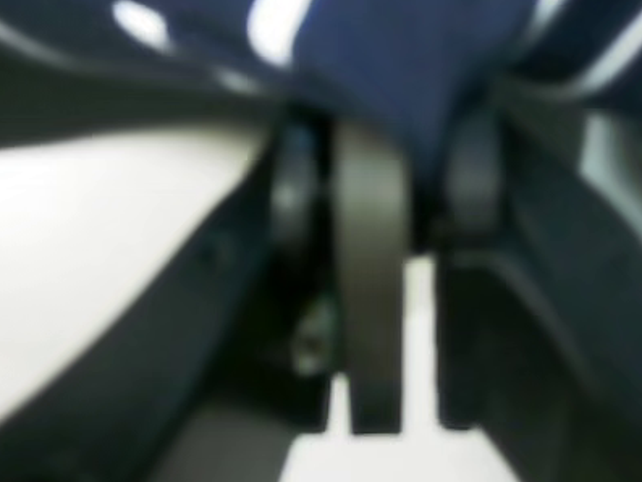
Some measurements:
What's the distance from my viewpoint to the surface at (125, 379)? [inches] About 2.8 inches
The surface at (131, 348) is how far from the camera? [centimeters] About 7.4 centimeters
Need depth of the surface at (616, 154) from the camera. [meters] About 0.210 meters
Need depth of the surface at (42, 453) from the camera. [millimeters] About 64 millimeters
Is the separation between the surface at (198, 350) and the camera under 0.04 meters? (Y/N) N
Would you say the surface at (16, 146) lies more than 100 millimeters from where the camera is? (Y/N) Y
